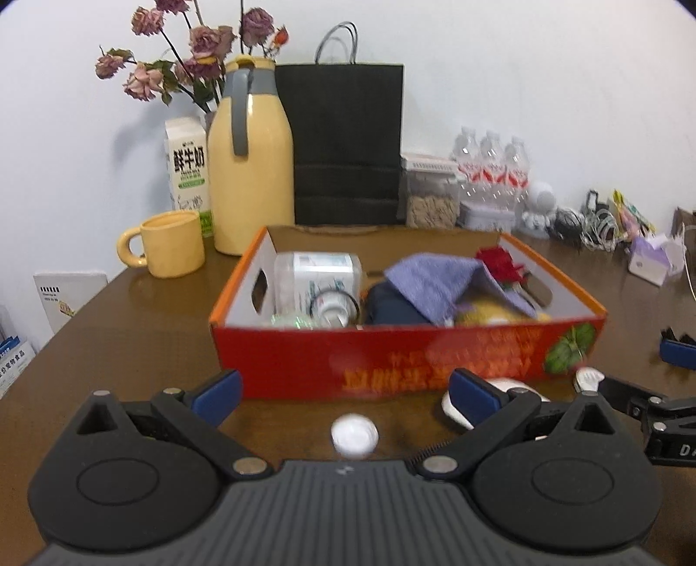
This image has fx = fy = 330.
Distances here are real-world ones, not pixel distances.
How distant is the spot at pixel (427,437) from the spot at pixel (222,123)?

0.465 m

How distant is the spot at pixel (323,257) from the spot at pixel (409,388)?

0.151 m

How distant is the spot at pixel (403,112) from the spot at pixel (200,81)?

0.424 m

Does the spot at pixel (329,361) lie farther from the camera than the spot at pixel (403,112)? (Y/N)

N

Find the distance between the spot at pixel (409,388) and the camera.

0.232 m

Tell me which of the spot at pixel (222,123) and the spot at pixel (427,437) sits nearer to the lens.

The spot at pixel (427,437)

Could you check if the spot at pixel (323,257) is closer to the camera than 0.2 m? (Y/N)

N

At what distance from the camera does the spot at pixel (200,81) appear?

0.474 m

